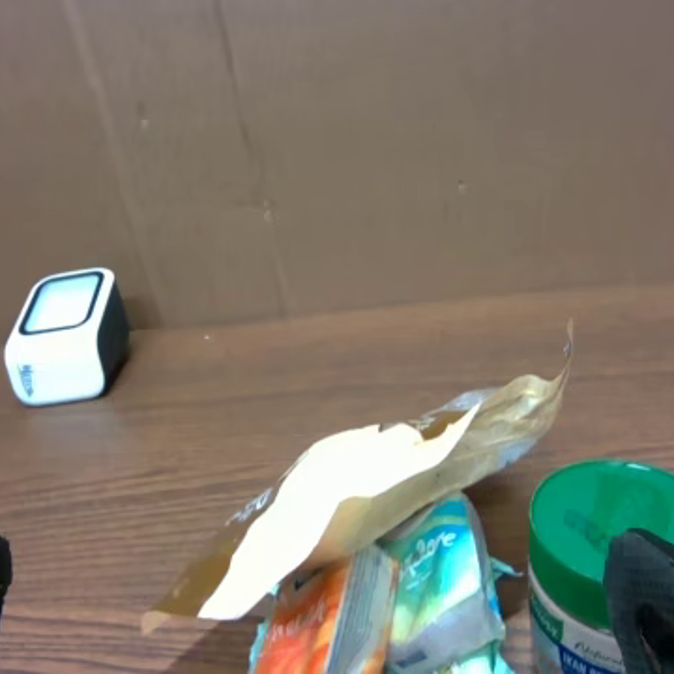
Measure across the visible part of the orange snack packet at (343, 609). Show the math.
True size ≈ 4.4 cm
Opposite edges: (276, 609), (392, 609)
Apparent size = 392 - 276 = 116 px
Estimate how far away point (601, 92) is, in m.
0.51
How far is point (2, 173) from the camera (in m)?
0.65
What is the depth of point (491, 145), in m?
0.55
